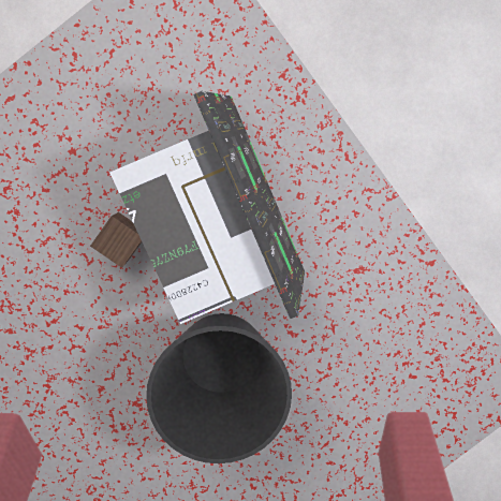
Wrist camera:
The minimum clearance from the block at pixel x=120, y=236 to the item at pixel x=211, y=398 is 2.5 inches.
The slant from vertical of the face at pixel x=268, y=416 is 10 deg.
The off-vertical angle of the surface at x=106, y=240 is 90 deg.
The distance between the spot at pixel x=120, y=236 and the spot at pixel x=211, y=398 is 5.5 inches.
